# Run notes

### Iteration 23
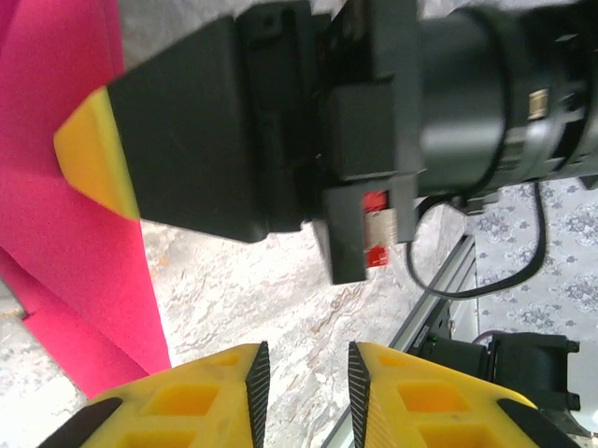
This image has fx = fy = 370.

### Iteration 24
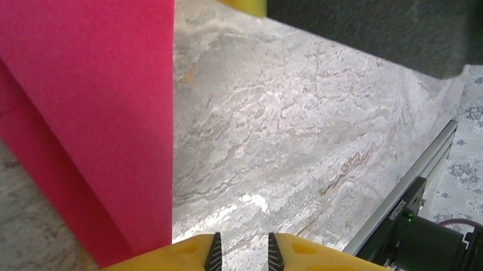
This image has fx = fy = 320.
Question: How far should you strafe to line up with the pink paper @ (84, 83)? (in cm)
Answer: 3 to the left

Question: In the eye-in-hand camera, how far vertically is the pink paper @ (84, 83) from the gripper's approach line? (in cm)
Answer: 5 up

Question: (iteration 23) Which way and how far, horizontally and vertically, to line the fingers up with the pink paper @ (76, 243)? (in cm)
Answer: 8 to the left; 1 up

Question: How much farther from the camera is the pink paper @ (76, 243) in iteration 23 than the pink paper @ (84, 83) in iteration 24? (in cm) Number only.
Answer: 6

